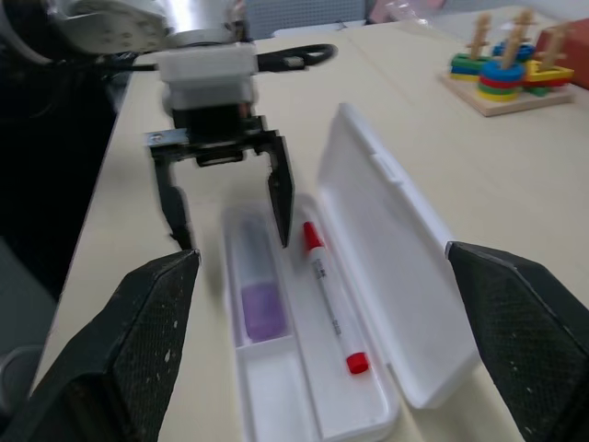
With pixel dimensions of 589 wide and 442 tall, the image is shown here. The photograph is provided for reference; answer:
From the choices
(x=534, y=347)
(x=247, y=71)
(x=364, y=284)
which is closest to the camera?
(x=534, y=347)

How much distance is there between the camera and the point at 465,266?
93 millimetres

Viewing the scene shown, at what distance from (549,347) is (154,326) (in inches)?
2.85

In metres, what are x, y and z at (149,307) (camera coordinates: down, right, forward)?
(0.016, -0.027, 0.069)

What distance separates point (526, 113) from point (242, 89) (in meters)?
0.404

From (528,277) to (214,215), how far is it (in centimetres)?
27.9

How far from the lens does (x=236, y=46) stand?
17.7cm

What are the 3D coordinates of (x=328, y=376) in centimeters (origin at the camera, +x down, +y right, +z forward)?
(9.2, 2.3, 21.5)

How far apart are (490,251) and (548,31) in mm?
547

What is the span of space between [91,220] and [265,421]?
0.249 meters

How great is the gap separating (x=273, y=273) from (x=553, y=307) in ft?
0.710

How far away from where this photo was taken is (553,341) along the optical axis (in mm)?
62

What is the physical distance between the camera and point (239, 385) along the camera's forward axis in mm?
214

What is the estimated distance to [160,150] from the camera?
232mm

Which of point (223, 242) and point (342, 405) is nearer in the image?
point (342, 405)

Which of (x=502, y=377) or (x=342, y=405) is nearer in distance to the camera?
(x=502, y=377)

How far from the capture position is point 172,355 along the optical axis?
80 millimetres

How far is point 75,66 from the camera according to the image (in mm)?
300

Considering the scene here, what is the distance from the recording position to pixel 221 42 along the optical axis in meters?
0.228

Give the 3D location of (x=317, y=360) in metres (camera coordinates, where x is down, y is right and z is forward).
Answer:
(0.086, 0.017, 0.222)

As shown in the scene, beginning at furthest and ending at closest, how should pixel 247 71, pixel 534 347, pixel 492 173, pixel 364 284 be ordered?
1. pixel 492 173
2. pixel 364 284
3. pixel 247 71
4. pixel 534 347

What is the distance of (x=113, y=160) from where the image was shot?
410 millimetres

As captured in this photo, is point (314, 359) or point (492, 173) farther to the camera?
point (492, 173)
